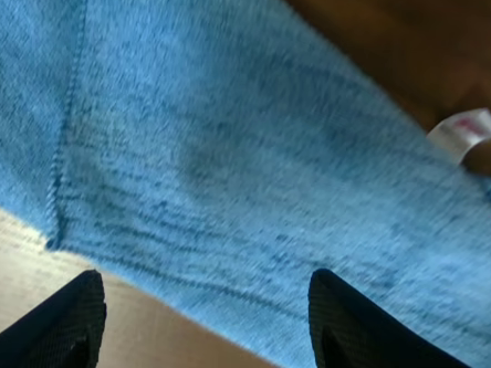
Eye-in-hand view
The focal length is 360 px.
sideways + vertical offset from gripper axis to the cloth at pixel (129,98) 2.9 centimetres left, then 3.7 centimetres up
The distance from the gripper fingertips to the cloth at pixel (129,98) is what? 8.3 centimetres
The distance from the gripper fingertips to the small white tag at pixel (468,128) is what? 14.0 centimetres
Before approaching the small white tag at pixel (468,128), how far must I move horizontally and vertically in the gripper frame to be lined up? 11.5 centimetres right, then 2.2 centimetres up
